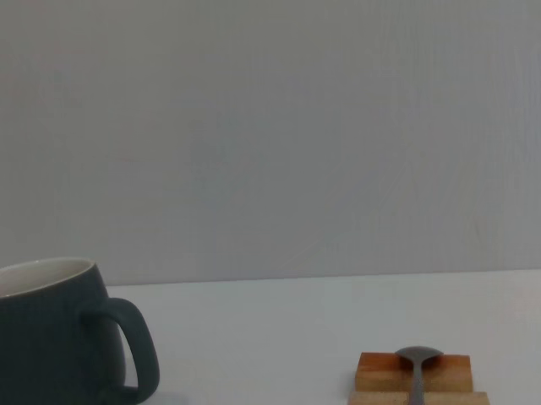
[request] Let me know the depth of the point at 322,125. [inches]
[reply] 19.0
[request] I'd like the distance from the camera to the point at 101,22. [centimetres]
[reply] 48.4
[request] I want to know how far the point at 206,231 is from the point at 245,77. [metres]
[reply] 0.159
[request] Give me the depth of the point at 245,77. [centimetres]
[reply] 47.9
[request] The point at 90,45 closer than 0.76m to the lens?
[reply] yes
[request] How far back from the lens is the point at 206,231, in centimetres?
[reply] 52.3
